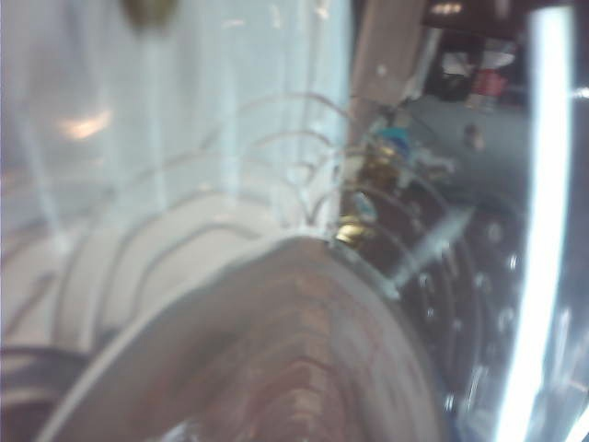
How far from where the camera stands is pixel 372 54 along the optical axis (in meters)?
0.519

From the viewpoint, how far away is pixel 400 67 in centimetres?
51.2

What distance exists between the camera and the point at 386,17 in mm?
499

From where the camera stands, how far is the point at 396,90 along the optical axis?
0.525 metres

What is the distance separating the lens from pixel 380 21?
0.503 m

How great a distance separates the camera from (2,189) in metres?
0.189

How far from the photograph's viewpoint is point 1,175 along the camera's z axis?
7.33 inches

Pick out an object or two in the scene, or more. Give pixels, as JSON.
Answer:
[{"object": "ribbed clear bottle", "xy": [184, 185]}]
